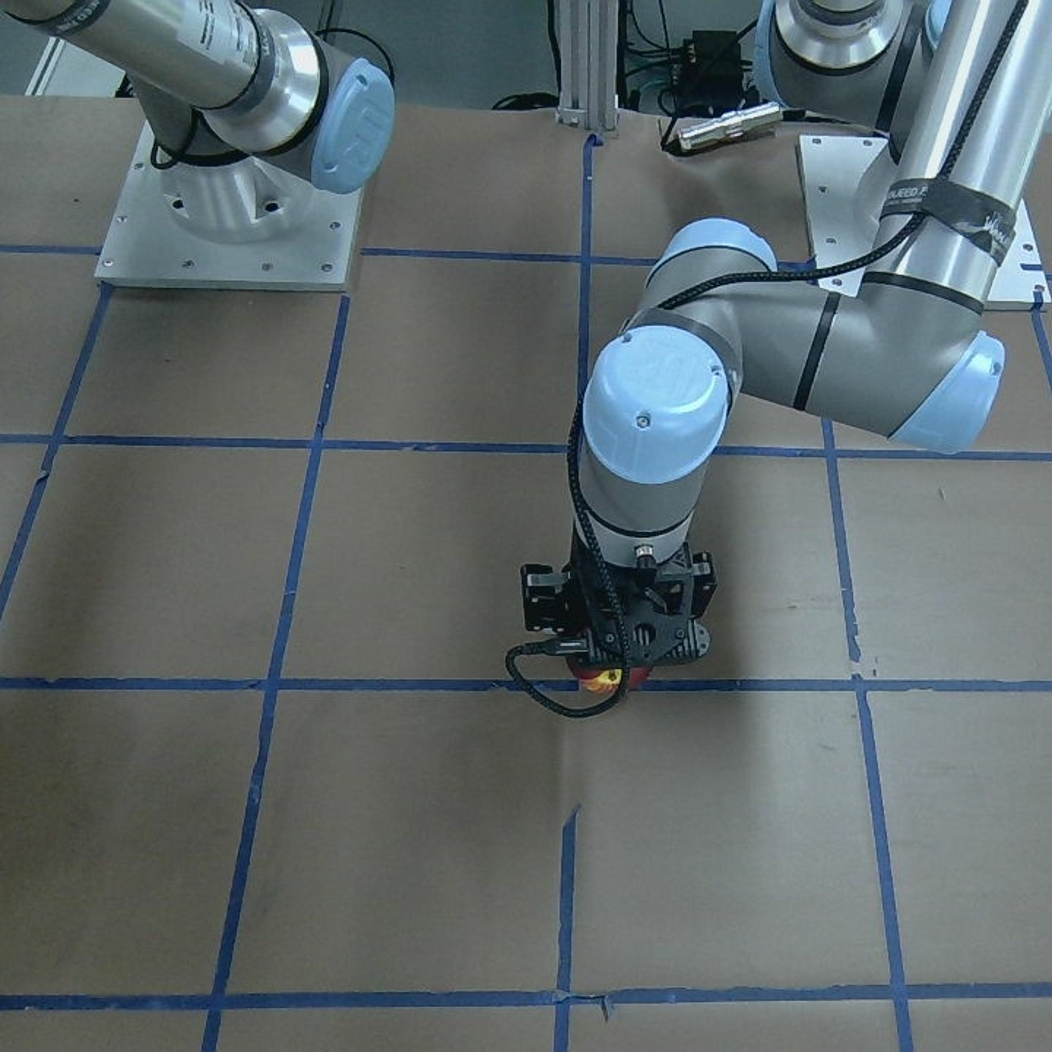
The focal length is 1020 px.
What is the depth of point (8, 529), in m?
0.903
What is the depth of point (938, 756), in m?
0.838
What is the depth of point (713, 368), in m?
0.547
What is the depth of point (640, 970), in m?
0.743
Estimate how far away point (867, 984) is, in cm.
74.7
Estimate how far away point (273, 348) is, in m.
1.014
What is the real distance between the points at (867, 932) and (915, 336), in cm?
45.1
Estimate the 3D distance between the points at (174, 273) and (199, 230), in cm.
5.4
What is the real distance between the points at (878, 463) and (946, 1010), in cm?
47.9
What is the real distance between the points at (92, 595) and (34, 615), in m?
0.048
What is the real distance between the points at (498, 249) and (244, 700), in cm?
54.1
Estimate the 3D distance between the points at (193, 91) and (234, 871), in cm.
59.0
